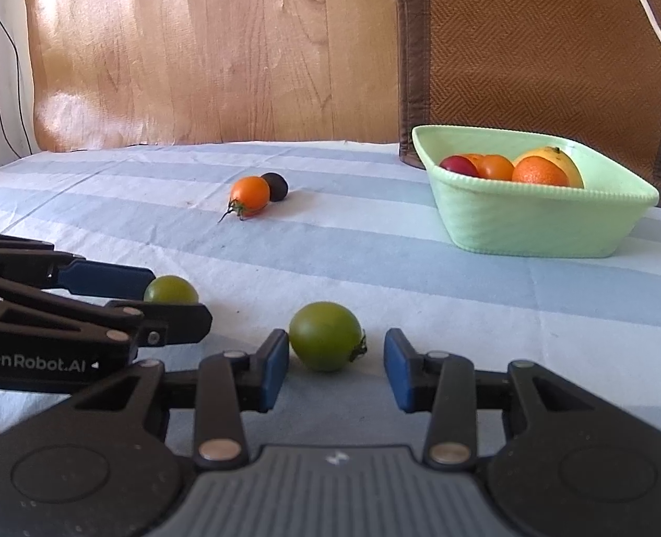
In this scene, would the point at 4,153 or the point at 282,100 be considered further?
the point at 4,153

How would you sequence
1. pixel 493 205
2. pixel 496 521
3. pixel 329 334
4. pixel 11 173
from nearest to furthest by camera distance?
1. pixel 496 521
2. pixel 329 334
3. pixel 493 205
4. pixel 11 173

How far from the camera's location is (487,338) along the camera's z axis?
17.4cm

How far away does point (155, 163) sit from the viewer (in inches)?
18.16

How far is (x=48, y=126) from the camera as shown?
63.1 centimetres

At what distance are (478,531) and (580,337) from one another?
0.17 metres

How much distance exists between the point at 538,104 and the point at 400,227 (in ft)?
0.93

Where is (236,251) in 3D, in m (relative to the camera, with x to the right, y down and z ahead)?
(-0.062, -0.011, 0.252)

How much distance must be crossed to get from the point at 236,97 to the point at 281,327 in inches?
17.59

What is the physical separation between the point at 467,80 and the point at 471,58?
0.092 feet

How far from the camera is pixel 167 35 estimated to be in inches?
19.15

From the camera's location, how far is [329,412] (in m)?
0.14

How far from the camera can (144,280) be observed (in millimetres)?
198

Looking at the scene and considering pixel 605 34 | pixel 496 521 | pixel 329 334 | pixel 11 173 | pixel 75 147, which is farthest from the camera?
pixel 75 147

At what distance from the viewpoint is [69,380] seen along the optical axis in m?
0.09

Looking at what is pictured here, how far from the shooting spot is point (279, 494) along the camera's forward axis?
0.05m

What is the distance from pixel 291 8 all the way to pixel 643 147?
500mm

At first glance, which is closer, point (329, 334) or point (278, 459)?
point (278, 459)

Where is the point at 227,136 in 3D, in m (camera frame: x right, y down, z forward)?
(-0.158, -0.201, 0.558)

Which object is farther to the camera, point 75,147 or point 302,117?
point 75,147

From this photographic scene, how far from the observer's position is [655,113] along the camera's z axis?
0.34m

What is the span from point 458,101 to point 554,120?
125 millimetres

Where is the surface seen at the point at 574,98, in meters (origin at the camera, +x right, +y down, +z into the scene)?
(0.293, -0.199, 0.368)
